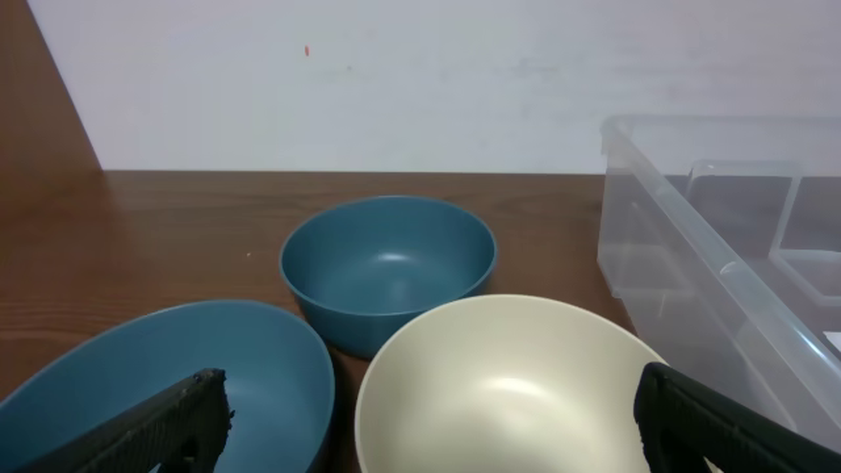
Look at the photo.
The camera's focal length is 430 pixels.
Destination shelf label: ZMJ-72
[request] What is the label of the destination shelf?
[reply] ZMJ-72
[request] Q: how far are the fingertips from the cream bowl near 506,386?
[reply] around 8.1 in
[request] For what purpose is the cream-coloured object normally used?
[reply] It is normally used to hold or serve food.
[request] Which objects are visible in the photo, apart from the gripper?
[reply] Two blue bowls, a cream bowl and a clear plastic container on a brown wooden surface.
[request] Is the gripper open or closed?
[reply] The gripper is open.
